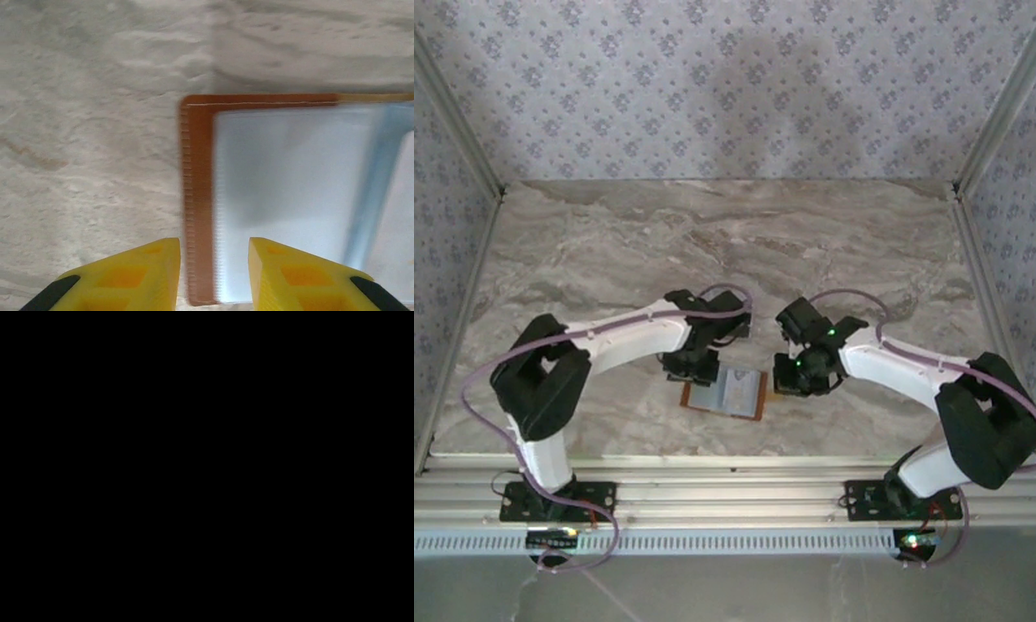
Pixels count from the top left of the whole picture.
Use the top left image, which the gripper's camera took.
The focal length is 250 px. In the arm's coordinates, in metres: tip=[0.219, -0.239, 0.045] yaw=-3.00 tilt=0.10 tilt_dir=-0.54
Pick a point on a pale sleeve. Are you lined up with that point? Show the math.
Pale sleeve: pixel (291, 195)
Where the gripper would land: (218, 205)
Gap right in the picture ~ 0.032 m
Gap up in the picture ~ 0.008 m
Picture right, in the arm's axes = (cos(yaw), sin(yaw)) = (cos(-3.00), sin(-3.00)) = (-0.990, -0.141)
Picture up, in the arm's axes = (-sin(yaw), cos(yaw)) = (0.141, -0.990)
Move = gap right * picture right + gap up * picture up = 0.032 * (-0.990, -0.141) + 0.008 * (0.141, -0.990) = (-0.031, -0.012) m
New position = tip + move = (0.219, -0.239) + (-0.031, -0.012) = (0.188, -0.251) m
Distance to move = sqrt((-0.031)**2 + (-0.012)**2) = 0.033 m
Lined up (within 0.02 m)? 0.033 >= 0.02, so no
